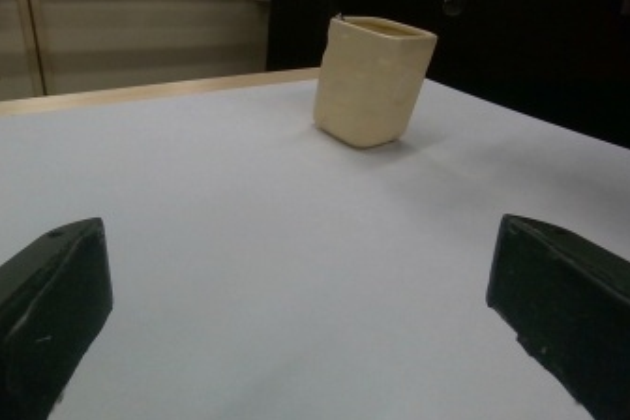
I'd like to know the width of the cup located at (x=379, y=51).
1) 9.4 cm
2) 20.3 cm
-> 1
